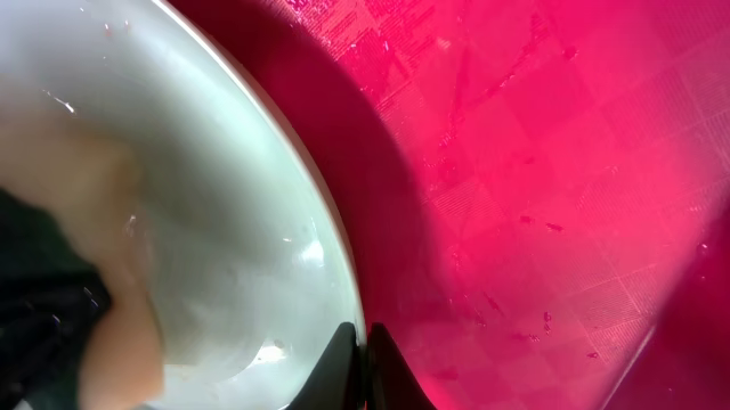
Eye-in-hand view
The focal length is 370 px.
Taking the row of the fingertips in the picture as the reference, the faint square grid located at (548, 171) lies above it.
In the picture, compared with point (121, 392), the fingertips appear higher.
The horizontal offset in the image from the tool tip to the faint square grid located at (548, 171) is 0.04 metres to the right.
